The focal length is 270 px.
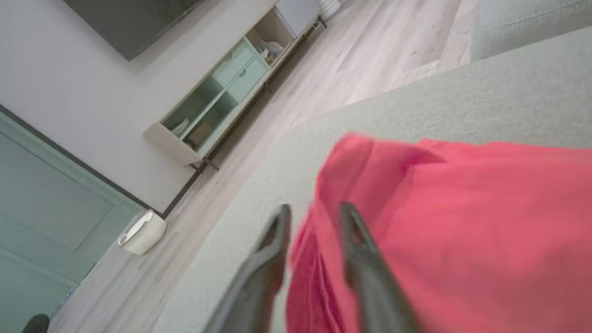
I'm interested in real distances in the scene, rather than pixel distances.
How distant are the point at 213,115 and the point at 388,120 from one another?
2.055 metres

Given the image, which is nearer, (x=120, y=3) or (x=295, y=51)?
(x=120, y=3)

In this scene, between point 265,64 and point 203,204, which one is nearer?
point 203,204

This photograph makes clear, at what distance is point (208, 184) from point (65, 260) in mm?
1446

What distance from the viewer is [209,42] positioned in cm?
238.6

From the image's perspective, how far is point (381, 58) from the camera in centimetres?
144.1

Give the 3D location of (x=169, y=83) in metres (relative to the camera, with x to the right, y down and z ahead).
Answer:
(-0.953, -0.625, 2.163)

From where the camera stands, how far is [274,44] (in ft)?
8.568

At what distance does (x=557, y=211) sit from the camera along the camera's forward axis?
10.8cm

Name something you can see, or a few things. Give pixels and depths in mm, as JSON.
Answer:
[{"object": "garment", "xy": [509, 218], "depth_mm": 117}]

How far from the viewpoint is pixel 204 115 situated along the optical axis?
2.161 m

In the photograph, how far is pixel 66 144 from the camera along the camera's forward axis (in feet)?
5.748

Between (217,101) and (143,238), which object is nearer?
(143,238)

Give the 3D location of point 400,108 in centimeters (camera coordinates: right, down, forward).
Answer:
(12.2, -6.7, 31.7)

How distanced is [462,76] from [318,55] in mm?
2181

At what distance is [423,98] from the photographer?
0.301 metres

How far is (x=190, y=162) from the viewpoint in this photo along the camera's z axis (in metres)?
2.060

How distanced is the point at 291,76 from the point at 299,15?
0.618 meters
